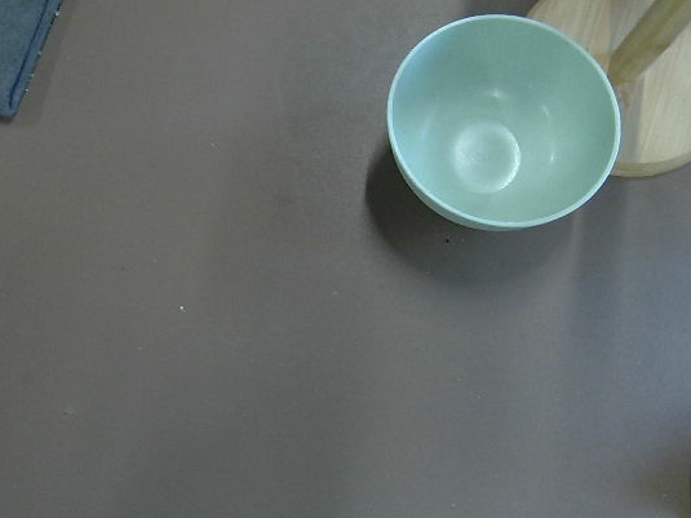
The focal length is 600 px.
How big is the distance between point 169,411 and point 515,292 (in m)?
0.228

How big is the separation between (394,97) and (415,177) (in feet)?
0.162

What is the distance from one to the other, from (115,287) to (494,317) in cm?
24.1

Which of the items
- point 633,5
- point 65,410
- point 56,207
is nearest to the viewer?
point 65,410

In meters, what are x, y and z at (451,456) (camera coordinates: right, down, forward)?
(0.063, 0.118, 0.357)

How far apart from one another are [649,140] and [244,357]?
0.296 metres

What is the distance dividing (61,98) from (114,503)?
27.0cm

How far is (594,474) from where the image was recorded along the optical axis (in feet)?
1.171

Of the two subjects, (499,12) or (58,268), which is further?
(499,12)

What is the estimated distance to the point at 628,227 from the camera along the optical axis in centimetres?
39.5

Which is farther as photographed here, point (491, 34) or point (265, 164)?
point (265, 164)

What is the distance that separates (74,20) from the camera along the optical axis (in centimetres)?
42.4

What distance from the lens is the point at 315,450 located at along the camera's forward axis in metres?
0.357

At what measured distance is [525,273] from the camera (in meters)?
0.386

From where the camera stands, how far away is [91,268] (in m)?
0.380

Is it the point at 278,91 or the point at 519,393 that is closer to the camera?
the point at 519,393

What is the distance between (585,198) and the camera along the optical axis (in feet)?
1.102

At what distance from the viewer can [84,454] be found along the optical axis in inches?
13.89

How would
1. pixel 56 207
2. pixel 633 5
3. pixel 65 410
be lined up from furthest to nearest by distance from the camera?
1. pixel 633 5
2. pixel 56 207
3. pixel 65 410

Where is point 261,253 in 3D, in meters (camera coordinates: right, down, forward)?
(-0.054, -0.003, 0.385)

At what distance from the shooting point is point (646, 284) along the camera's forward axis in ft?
1.265

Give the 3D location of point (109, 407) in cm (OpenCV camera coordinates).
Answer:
(-14.5, 9.1, 36.0)

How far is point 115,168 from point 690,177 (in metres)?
0.382
